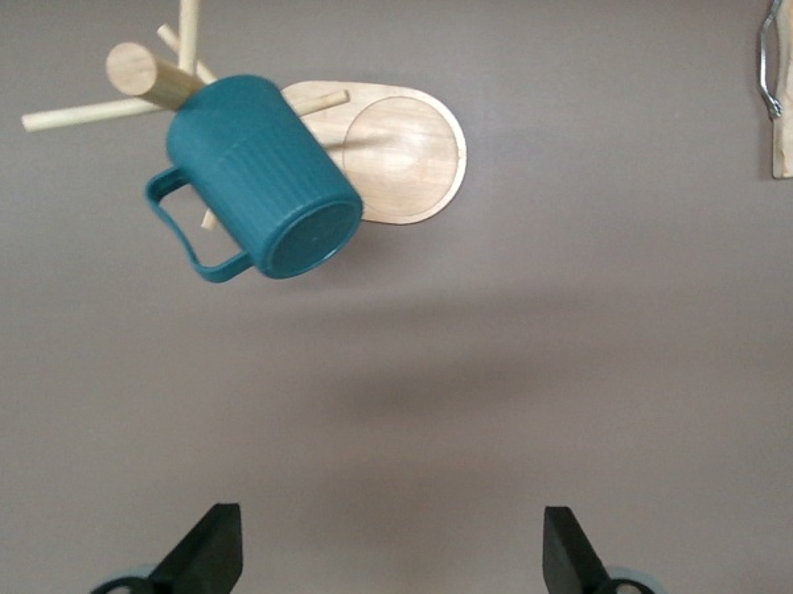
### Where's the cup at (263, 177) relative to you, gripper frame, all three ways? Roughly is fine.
That's 8 cm left, 13 cm up and 13 cm forward.

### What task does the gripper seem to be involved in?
It seems to be hanging a mug on a wooden peg stand or taking it off.

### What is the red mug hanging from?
The mug is teal, not red; it's on a wooden rack.

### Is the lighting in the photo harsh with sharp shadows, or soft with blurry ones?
The lighting is fairly soft, leaving blurry shadows on the surface.

